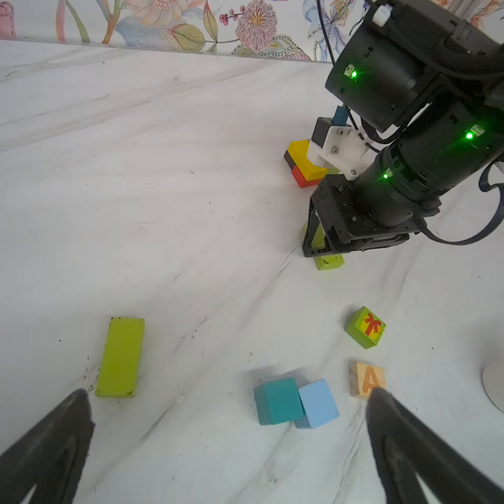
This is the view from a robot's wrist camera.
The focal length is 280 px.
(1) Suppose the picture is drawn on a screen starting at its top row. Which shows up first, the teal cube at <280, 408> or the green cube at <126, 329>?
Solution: The green cube.
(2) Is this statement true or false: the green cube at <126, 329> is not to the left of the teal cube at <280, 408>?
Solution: False.
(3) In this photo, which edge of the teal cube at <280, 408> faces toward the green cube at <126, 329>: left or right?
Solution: Left.
